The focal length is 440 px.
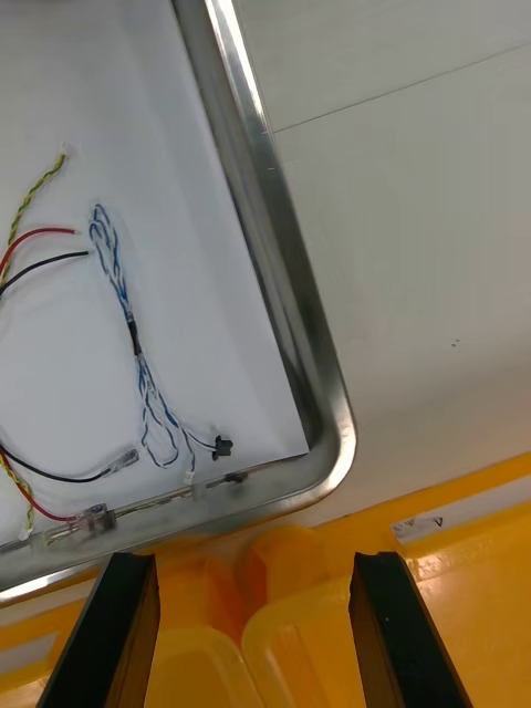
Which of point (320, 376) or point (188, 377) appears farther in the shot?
point (188, 377)

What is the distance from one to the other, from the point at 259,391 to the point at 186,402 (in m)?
0.042

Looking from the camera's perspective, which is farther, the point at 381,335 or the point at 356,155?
the point at 381,335

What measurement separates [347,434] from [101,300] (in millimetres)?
147

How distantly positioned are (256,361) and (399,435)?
100 mm

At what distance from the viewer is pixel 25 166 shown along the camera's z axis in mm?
212

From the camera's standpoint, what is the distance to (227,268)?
0.231 metres

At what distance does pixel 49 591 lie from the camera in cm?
23.9

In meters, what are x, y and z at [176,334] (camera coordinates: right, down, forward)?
(-0.043, -0.010, 0.237)

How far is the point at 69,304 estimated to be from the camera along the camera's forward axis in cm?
22.9

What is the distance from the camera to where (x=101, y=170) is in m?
0.215

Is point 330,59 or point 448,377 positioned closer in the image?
point 330,59

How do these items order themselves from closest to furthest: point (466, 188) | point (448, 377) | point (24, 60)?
point (24, 60) → point (466, 188) → point (448, 377)

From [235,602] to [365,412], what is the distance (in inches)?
5.18

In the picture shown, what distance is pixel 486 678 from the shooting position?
312 millimetres

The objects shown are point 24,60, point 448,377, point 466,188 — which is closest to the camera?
point 24,60

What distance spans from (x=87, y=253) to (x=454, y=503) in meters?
0.241

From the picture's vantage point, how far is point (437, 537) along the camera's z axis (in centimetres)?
22.0

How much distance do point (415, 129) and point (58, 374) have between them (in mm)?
229

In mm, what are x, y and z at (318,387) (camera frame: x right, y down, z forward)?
(32, 18, 226)

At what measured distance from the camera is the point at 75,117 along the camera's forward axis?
20.8 cm

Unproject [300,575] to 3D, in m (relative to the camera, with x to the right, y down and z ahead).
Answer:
(0.023, 0.118, 0.230)

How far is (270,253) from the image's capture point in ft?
0.718
